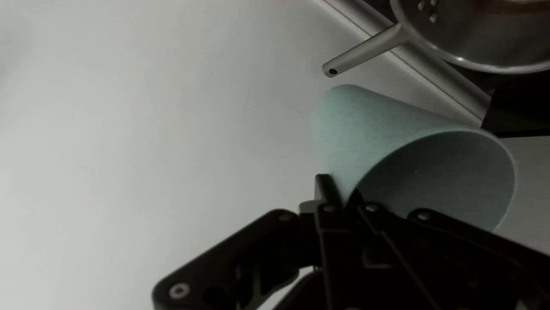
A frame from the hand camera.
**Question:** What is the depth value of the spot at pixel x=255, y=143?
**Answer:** about 515 mm

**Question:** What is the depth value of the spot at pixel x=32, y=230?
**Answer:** about 456 mm

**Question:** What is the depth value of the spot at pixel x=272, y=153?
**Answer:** about 519 mm

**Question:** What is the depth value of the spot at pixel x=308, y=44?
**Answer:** about 530 mm

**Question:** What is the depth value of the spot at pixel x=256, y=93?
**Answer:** about 516 mm

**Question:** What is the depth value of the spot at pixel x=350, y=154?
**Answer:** about 152 mm

